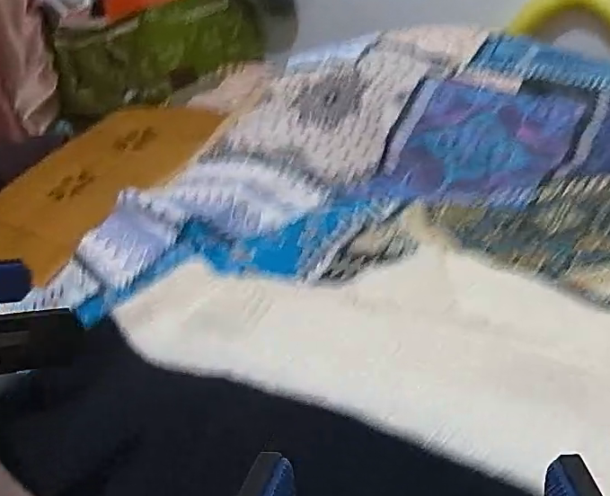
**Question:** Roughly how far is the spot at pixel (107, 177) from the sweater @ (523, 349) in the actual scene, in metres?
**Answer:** About 0.672 metres

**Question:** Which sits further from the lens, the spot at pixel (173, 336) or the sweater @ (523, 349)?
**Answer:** The spot at pixel (173, 336)

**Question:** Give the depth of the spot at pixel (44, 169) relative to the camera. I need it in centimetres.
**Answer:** About 84.3 centimetres

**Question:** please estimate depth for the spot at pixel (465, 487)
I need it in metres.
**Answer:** About 0.182 metres

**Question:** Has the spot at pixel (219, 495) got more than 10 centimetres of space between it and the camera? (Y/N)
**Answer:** Y

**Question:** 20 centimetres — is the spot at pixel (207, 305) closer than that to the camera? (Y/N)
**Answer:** N

